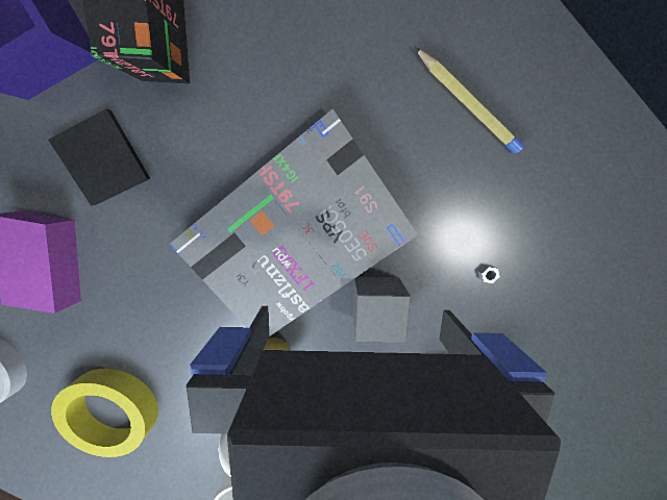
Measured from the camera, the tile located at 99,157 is 9.8 inches away.
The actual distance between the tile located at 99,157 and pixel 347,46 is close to 9.9 inches.
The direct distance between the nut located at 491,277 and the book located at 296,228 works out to 8.2 inches.
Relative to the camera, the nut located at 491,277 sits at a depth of 10.8 inches.
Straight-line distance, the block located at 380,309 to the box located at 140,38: 10.8 inches.
